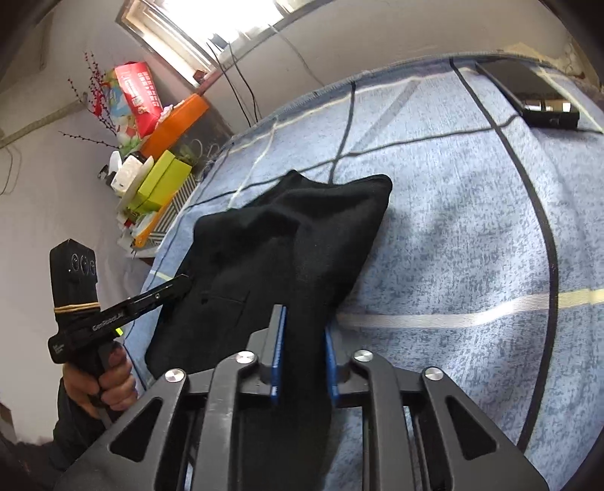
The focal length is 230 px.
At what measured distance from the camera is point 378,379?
0.215ft

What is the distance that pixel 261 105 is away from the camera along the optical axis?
59.4 cm

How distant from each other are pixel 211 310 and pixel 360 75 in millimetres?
367

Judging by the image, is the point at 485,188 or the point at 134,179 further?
the point at 134,179

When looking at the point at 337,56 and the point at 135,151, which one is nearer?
the point at 337,56

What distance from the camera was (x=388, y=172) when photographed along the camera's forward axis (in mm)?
169

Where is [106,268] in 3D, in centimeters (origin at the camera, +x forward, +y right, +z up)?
(85.9, -96.4, -7.3)

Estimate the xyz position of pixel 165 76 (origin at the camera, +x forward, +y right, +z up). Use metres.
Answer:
(0.528, -0.470, 0.615)

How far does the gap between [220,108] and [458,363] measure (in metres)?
0.839

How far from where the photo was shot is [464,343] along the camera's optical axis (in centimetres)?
8.1

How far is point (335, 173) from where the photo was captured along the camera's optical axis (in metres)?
0.208

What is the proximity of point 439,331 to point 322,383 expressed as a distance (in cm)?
6.2

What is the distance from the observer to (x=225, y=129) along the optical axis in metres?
0.694

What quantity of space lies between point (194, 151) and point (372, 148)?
62.3 cm

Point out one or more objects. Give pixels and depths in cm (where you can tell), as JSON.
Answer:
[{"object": "bedspread", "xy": [471, 241], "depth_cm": 10.3}, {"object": "pants", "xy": [287, 249], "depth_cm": 15.3}, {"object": "dark phone", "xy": [528, 90]}, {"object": "orange box", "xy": [177, 121], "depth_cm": 53.4}]

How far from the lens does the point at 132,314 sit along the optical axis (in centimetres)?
15.1

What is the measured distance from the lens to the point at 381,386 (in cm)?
6.2
